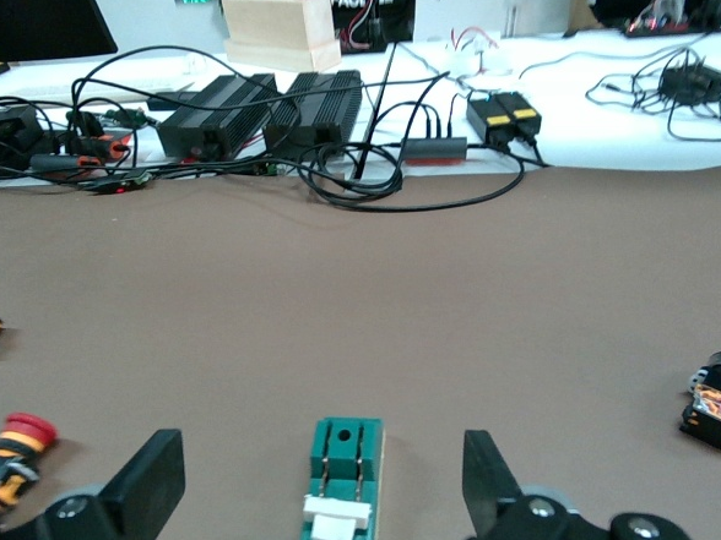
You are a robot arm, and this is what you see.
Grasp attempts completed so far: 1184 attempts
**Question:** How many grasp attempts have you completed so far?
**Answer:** I have completed 1184 grasp attempts so far.

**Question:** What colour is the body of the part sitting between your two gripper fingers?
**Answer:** It is teal green.

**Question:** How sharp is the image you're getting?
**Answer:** Slightly soft and grainy.

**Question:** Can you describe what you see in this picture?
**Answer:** I see a brownish-grey work surface with a few small electrical-looking parts near my gripper fingers, and a white surface behind it cluttered with black cables and electronic boxes.

**Question:** Please give distance of the point at (x=341, y=491) from point (x=545, y=446). Use a full sentence.
**Answer:** Measured point to point, the point at (x=341, y=491) and point (x=545, y=446) are 15.3 cm apart.

